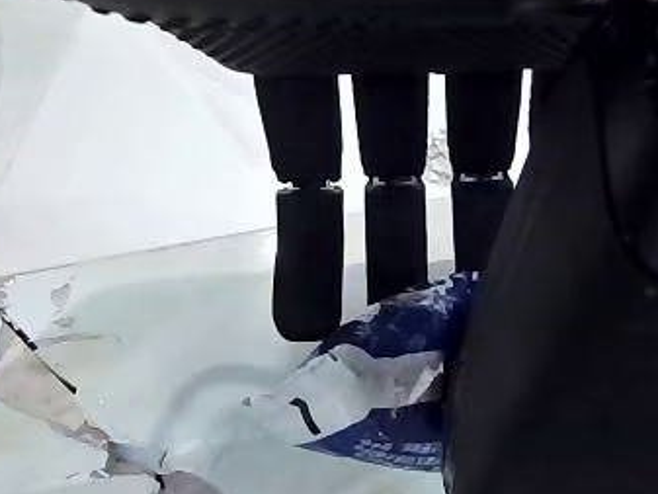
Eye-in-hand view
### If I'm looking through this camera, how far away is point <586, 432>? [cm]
6.3

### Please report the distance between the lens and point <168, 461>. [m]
0.164

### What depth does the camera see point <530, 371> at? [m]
0.062

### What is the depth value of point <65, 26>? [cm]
45.8

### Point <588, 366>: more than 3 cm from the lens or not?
yes

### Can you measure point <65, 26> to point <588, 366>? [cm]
47.8

